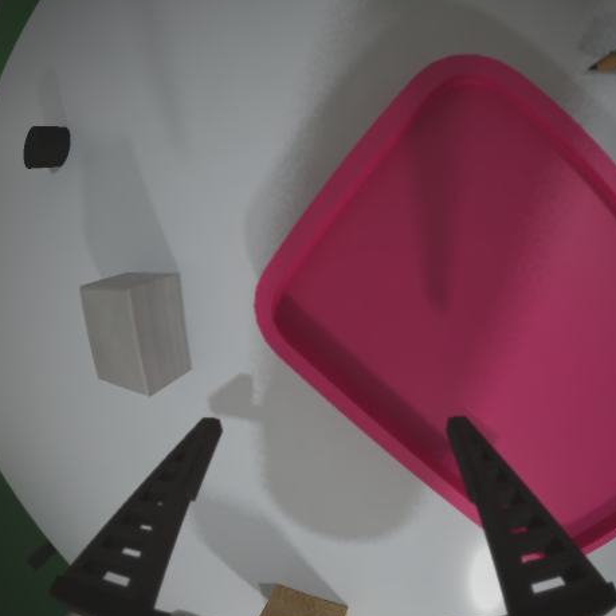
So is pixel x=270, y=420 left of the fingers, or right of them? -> Left
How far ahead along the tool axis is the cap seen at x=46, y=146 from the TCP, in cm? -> 7.6 centimetres
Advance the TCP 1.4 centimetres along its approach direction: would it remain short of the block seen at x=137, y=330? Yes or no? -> Yes
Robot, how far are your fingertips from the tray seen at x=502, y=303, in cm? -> 6.5 centimetres
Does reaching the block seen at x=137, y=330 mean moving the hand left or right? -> Left
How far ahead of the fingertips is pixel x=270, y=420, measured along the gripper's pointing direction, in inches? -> 1.5 inches
